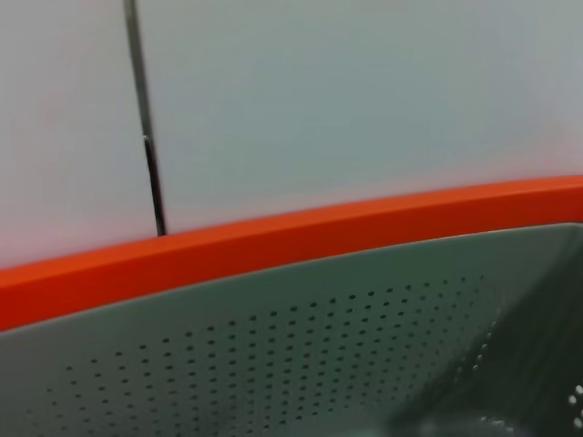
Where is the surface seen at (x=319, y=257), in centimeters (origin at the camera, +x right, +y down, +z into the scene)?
(1.5, 1.6, 24.1)

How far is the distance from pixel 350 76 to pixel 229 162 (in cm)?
5.5

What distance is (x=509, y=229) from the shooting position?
0.867ft

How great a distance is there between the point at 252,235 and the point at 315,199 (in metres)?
0.032

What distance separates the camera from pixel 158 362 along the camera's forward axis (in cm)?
25.0

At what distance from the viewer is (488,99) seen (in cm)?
23.3

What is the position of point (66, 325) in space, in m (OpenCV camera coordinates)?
(-0.085, 0.041, 0.218)

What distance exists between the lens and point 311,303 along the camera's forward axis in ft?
0.849

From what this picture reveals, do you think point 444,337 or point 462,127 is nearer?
point 462,127

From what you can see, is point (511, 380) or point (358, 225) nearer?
point (358, 225)

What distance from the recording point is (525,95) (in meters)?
0.238

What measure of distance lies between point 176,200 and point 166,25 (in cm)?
6.6

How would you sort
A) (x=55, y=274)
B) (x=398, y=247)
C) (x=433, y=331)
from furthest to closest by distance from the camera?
(x=433, y=331) > (x=398, y=247) > (x=55, y=274)

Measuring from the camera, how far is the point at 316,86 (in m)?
0.203

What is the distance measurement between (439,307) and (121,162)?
17.9cm

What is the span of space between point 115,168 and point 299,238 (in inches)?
3.07

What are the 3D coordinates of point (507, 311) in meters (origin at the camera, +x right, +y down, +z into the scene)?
(0.121, 0.049, 0.306)

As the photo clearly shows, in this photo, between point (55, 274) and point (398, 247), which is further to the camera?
point (398, 247)

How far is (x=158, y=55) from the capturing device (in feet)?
0.585

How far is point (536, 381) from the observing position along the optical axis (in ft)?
1.095

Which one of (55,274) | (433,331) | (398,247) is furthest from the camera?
(433,331)

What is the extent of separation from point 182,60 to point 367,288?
0.452ft

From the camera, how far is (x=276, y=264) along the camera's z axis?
0.772 feet
